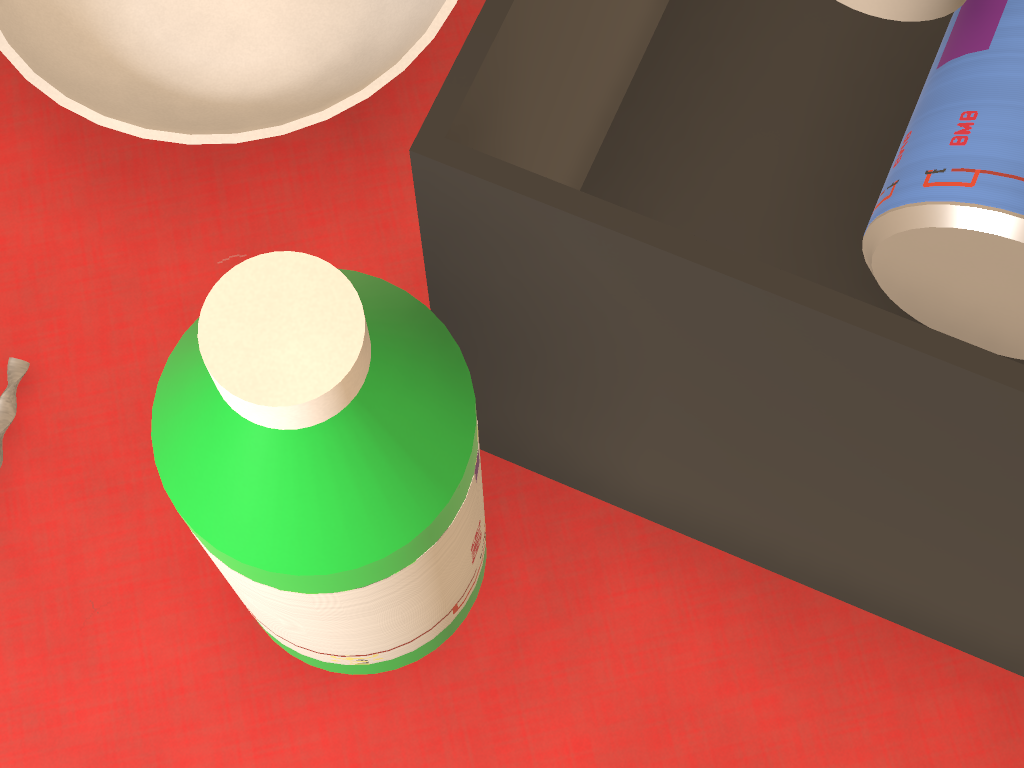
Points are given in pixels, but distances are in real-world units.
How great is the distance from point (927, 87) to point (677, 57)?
8.4 cm

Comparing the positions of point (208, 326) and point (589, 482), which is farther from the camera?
point (589, 482)

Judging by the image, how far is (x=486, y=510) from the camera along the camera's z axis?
1.510 feet

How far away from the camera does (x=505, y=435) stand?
0.444m

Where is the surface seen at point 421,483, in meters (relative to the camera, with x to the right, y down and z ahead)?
(-0.018, 0.020, 0.335)

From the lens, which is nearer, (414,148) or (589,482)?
(414,148)

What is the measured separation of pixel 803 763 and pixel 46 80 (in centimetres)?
27.7

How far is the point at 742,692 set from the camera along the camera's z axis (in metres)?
0.443

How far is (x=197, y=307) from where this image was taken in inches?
18.93

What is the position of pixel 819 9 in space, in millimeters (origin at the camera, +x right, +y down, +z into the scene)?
(93, -113, 509)

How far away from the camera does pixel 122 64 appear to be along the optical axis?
0.499 metres

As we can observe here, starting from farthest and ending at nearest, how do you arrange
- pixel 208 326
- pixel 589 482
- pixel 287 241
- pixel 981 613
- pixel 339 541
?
pixel 287 241
pixel 589 482
pixel 981 613
pixel 339 541
pixel 208 326

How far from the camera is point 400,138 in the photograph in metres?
0.499

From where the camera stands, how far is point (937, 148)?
1.397ft

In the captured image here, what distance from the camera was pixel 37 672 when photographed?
446mm

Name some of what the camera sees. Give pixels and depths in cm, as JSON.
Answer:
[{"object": "bottle", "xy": [327, 460], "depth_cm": 32.0}]

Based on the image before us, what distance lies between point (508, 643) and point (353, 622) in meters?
0.076

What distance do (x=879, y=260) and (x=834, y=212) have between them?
0.045m
